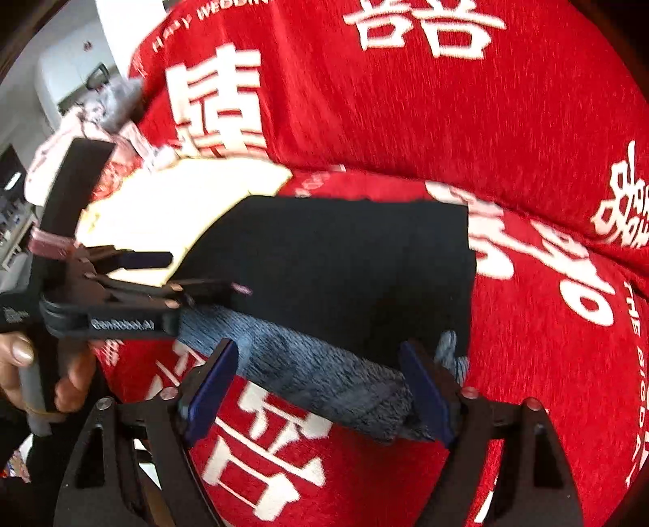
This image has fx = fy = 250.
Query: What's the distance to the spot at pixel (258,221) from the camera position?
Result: 24.8 cm
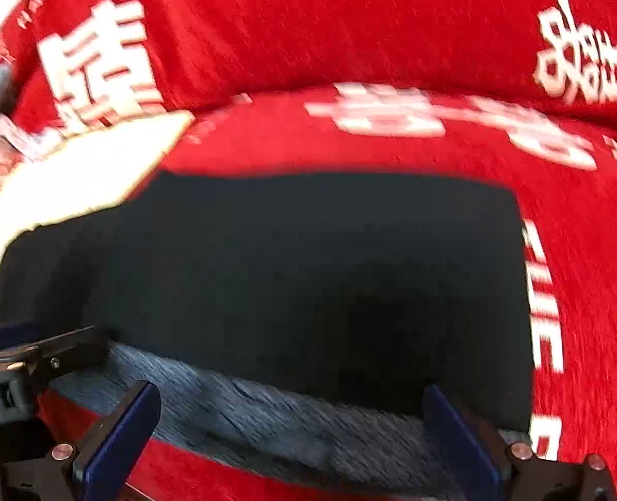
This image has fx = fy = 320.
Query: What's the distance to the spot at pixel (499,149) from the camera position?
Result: 26.5 cm
